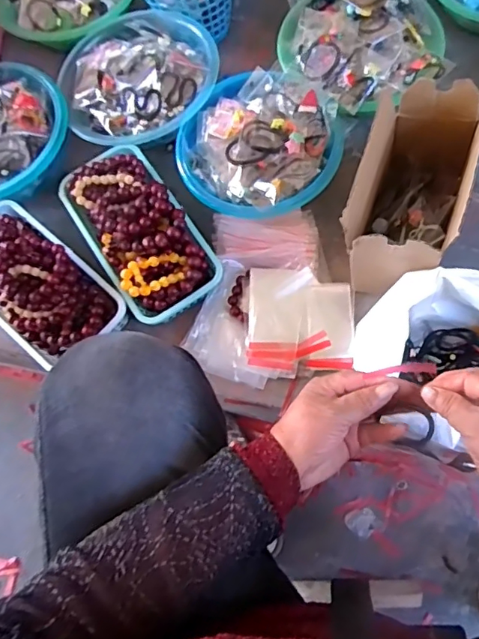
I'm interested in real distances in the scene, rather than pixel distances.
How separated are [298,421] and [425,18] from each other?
632mm

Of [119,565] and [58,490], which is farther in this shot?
[58,490]

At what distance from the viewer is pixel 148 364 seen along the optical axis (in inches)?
17.65

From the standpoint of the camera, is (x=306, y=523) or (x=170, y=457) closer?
(x=170, y=457)

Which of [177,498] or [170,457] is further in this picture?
[170,457]

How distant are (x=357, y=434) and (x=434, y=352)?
0.242 metres

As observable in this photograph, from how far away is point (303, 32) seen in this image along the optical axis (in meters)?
0.733

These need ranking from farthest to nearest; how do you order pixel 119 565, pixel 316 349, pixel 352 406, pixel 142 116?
pixel 142 116 → pixel 316 349 → pixel 352 406 → pixel 119 565

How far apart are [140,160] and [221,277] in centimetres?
19.6

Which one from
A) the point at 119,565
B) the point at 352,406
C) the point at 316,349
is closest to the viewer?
the point at 119,565

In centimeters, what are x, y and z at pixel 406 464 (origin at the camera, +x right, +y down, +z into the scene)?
(27.2, 23.4, 77.7)

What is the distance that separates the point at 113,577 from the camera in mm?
355

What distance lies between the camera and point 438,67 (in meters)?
0.687

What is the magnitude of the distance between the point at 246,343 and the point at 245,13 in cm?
60.2

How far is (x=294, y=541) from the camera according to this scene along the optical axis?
2.548 feet

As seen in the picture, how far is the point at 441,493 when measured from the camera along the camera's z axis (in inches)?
29.60

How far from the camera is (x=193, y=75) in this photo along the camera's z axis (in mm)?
782

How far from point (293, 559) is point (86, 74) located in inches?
31.63

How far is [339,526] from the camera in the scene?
770mm

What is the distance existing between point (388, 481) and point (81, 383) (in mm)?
537

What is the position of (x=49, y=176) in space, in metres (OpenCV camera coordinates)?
(-0.266, -0.207, 0.805)

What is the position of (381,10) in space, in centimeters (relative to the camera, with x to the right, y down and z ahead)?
(20.9, -44.2, 70.7)

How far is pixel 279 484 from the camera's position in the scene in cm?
39.3
